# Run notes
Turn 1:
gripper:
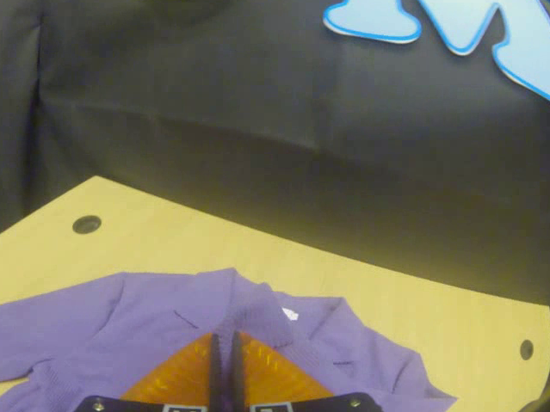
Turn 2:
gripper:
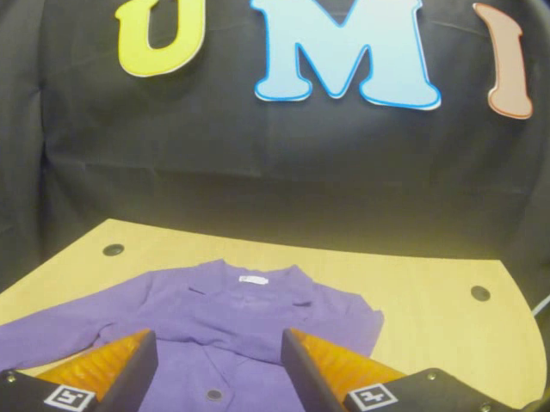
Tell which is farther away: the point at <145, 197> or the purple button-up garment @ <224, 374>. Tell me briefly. My answer is the point at <145, 197>.
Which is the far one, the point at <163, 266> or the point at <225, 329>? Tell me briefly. The point at <163, 266>.
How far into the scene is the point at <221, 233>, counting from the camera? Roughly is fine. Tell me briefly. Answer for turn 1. The camera is 41 cm from the point at <221, 233>.
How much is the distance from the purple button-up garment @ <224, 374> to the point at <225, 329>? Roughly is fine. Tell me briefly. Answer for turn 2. About 7 cm apart.
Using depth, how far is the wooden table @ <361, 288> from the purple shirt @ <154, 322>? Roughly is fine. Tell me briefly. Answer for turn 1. Looks like 26 cm.
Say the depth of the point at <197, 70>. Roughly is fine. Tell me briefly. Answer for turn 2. It's roughly 51 cm from the lens.
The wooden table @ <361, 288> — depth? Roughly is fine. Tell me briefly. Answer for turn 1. It's roughly 34 cm from the lens.
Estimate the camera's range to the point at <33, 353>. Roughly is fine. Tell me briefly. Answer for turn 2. 22 cm or so.
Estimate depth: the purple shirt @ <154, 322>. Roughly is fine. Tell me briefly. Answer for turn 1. Depth: 25 cm.
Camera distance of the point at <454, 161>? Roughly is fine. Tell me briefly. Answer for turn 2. Estimated at 45 cm.
